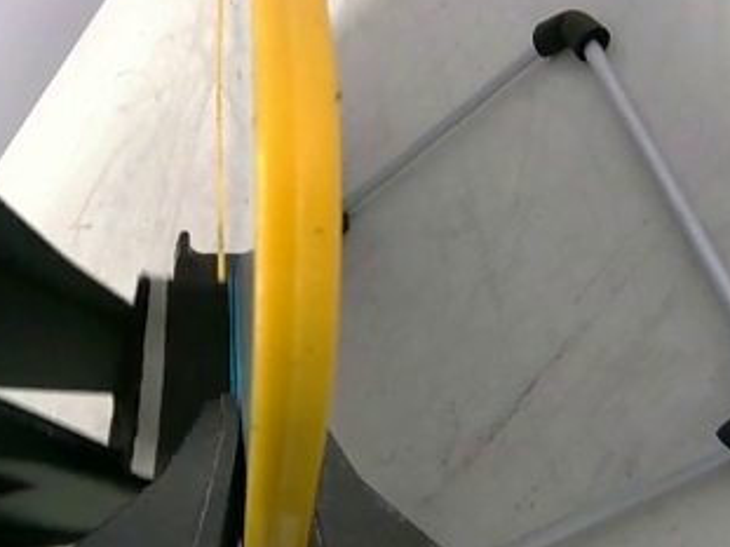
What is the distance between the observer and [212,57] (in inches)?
19.44

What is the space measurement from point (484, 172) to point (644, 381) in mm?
97

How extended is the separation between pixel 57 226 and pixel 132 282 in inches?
5.77

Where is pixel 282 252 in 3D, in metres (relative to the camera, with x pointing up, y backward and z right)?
(0.002, -0.068, -0.006)

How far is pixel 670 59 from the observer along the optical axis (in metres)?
0.256

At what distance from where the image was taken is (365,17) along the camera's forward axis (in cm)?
39.0

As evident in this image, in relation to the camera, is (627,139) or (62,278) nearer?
(62,278)

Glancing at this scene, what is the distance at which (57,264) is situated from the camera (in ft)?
0.549

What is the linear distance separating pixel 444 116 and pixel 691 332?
13.2 centimetres

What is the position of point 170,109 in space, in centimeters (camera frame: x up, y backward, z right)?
(9.1, -50.2, -10.8)

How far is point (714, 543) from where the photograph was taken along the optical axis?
0.186 meters

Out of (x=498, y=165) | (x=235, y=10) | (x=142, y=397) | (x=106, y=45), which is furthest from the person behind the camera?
(x=106, y=45)

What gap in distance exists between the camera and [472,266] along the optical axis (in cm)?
27.2

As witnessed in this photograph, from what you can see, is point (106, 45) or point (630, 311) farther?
point (106, 45)

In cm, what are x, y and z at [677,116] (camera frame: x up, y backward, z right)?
(4.0, -24.5, 7.9)

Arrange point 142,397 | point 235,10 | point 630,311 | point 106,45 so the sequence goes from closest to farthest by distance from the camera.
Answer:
point 142,397, point 630,311, point 235,10, point 106,45

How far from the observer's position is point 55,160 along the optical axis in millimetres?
620

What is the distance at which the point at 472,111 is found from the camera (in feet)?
1.005

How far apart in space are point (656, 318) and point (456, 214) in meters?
0.083

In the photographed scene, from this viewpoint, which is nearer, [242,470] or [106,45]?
[242,470]

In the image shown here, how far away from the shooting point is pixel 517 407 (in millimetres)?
236

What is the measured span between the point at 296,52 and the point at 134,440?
0.107 metres

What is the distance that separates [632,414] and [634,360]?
0.044 feet
